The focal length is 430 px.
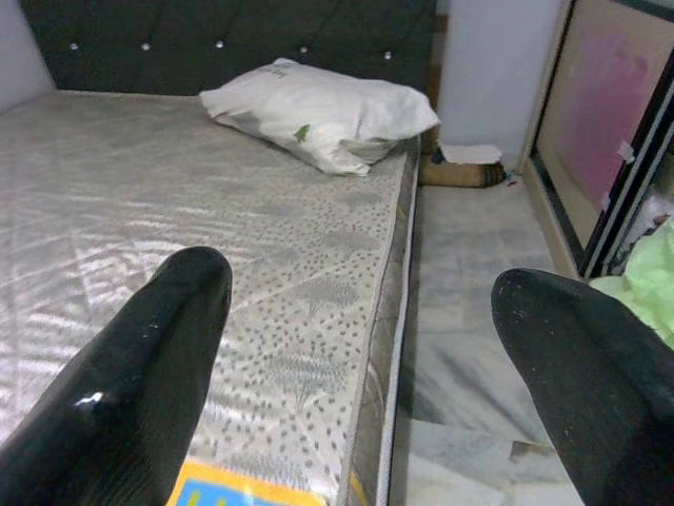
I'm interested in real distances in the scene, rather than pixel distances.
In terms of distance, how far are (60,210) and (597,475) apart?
1026 millimetres

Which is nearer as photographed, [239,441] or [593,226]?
[239,441]

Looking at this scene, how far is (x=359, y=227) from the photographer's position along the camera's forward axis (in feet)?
2.669

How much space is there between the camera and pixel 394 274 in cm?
71.5

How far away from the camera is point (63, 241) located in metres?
0.786

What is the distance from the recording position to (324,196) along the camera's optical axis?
90.9cm

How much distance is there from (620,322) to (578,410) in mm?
17

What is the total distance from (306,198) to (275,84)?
0.393 metres

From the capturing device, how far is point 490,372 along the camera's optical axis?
1.033 meters

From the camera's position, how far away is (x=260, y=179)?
3.207 feet

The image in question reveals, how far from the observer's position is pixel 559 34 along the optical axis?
1.475 m

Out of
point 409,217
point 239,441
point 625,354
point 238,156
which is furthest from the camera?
point 238,156

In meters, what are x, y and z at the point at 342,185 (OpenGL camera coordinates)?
(0.005, 0.150, -0.953)

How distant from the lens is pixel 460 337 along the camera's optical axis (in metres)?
1.123

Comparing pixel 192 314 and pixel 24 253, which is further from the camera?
pixel 24 253

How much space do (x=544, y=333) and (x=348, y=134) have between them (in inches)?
35.24

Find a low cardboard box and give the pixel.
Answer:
[463,170]

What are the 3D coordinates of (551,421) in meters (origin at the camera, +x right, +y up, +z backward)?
(0.041, -0.033, -0.084)
